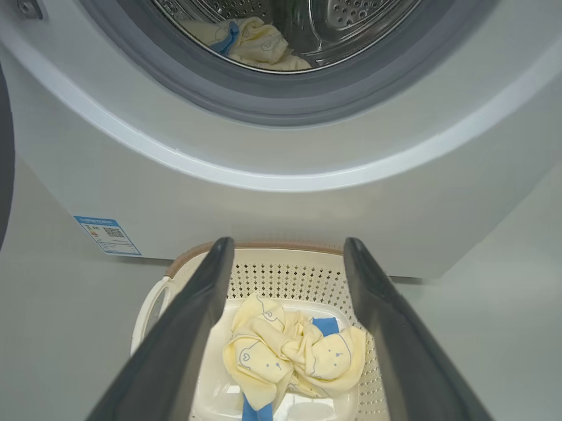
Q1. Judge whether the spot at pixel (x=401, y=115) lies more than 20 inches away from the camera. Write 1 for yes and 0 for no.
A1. 0

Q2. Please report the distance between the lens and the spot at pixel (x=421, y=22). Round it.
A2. 22 centimetres

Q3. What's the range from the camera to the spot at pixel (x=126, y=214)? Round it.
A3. 42 centimetres

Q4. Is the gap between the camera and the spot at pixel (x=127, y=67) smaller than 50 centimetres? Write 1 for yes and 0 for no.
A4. 1

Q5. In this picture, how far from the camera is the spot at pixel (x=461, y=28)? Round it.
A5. 20 centimetres

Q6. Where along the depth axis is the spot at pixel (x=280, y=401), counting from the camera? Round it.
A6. 38 centimetres

